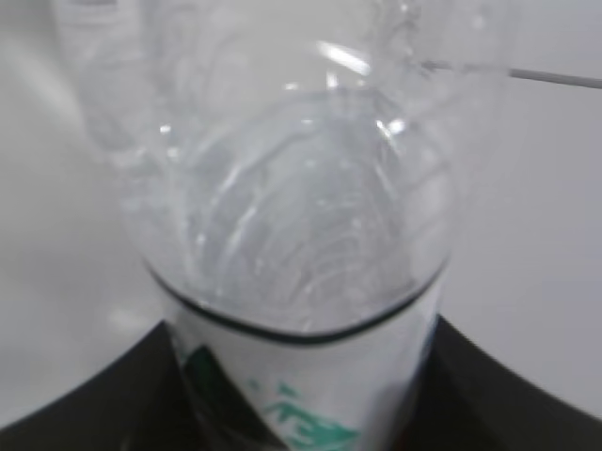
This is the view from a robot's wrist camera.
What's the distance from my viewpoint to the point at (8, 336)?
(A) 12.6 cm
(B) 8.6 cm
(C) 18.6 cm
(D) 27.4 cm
C
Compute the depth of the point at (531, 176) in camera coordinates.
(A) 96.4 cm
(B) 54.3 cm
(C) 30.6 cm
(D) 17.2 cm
C
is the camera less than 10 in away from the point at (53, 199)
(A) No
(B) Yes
B
